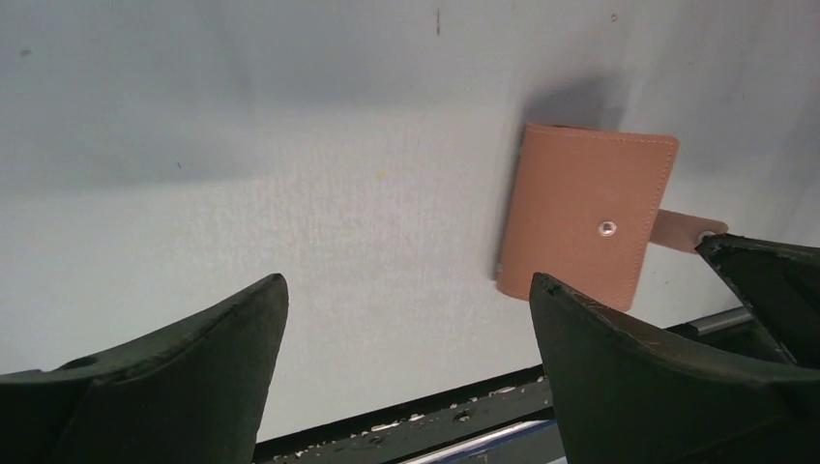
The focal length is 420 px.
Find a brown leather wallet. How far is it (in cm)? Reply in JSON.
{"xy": [585, 221], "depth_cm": 22.5}
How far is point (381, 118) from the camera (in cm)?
19.5
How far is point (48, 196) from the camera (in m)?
0.16
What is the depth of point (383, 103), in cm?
19.3
